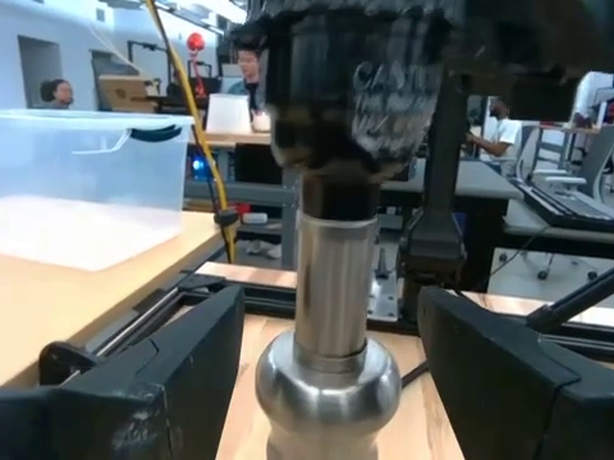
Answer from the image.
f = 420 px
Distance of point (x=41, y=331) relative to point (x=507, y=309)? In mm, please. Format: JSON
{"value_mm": 653}

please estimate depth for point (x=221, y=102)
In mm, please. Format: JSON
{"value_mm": 2223}

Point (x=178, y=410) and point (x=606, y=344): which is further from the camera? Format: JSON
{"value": "point (x=606, y=344)"}

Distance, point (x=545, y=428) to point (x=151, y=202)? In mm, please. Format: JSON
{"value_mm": 813}

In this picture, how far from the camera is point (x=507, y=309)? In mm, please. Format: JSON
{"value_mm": 626}

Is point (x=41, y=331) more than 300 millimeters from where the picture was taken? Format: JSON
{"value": true}

